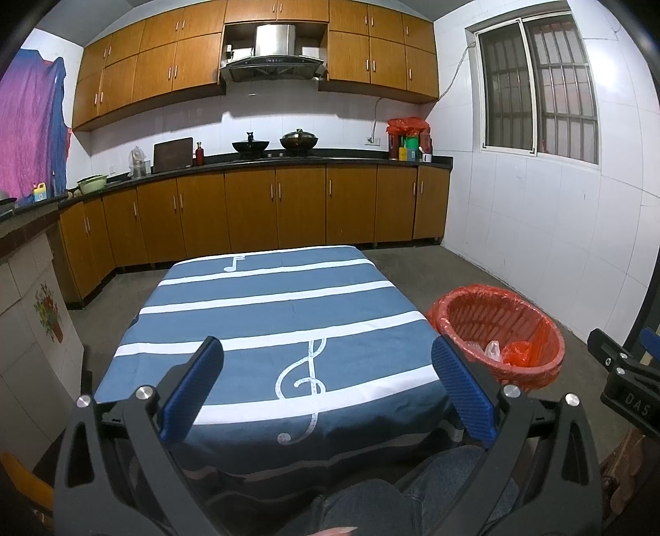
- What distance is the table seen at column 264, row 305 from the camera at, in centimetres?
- Close to 46.6 centimetres.
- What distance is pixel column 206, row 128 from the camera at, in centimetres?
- Close to 188.9 centimetres.
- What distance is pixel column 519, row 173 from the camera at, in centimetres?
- Close to 128.5 centimetres.
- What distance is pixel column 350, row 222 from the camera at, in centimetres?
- Close to 202.2 centimetres.
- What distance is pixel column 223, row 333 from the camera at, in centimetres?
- Close to 38.3 centimetres.
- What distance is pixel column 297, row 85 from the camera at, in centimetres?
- Close to 193.0 centimetres.
